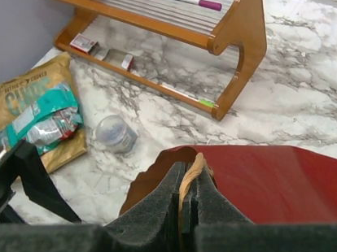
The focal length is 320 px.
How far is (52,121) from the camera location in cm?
67.3

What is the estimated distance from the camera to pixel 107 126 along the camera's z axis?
0.606 m

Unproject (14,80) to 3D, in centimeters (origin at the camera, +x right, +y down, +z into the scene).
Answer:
(-35.1, -10.5, 77.2)

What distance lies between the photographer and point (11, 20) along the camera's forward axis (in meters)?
0.799

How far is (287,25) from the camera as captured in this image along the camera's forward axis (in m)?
0.655

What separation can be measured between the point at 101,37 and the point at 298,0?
48.0 cm

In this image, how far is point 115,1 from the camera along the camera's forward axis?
2.025 feet

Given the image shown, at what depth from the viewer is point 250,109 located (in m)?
0.582

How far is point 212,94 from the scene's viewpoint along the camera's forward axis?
625mm

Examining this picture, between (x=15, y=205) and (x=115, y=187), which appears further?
(x=15, y=205)

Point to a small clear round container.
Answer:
(114, 133)

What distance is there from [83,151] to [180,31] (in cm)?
30.5

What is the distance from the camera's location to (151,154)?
0.603m

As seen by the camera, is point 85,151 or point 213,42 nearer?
point 213,42

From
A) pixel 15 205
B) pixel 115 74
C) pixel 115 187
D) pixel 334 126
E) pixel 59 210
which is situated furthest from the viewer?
pixel 115 74

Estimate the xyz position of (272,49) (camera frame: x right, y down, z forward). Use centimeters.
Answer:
(21.2, -15.5, 63.5)

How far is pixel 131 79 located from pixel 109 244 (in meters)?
0.697

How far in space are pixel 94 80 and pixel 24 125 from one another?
6.90 inches
